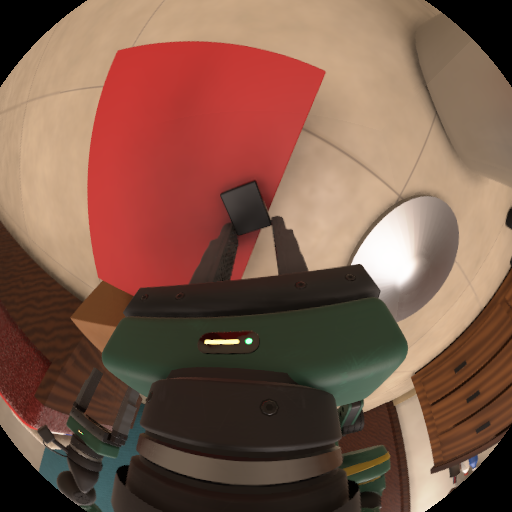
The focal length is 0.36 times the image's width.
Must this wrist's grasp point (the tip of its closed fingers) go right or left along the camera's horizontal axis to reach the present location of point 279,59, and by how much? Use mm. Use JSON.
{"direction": "right", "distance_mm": 22}

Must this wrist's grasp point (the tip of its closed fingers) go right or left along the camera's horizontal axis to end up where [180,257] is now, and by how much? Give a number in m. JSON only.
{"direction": "left", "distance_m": 0.087}

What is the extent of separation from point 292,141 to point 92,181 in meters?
0.24

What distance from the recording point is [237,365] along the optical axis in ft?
0.14

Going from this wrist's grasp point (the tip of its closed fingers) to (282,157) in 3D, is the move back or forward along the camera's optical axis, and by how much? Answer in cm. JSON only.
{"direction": "back", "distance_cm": 3.9}

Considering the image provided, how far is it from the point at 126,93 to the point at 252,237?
0.22 metres

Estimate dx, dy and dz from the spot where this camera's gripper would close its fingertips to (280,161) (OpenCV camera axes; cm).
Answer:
(2.3, -5.8, -3.7)

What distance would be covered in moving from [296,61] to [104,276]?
0.38 metres

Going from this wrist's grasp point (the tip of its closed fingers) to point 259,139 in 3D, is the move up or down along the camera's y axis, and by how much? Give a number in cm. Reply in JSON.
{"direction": "up", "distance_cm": 7.5}

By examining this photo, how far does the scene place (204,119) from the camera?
5.09 inches

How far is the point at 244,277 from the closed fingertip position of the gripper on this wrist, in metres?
0.21

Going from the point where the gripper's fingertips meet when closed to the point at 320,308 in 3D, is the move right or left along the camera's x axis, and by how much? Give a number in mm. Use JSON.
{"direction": "right", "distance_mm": 23}

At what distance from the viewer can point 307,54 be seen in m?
0.16

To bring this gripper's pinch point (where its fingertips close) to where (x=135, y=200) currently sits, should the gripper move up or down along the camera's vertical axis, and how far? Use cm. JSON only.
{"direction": "up", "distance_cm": 3.7}

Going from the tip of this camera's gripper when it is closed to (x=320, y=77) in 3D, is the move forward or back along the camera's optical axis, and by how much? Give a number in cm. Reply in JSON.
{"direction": "back", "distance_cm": 8.3}

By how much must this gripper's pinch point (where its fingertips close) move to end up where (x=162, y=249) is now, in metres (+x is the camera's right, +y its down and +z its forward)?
(-0.110, 0.018, 0.017)

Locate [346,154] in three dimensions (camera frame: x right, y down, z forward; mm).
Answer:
(146, -164, 242)

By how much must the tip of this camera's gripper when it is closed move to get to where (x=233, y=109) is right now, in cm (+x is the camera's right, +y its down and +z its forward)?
(-1.8, -10.1, -6.0)

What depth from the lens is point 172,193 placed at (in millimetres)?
167

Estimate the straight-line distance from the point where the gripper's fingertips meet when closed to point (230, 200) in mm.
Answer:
41
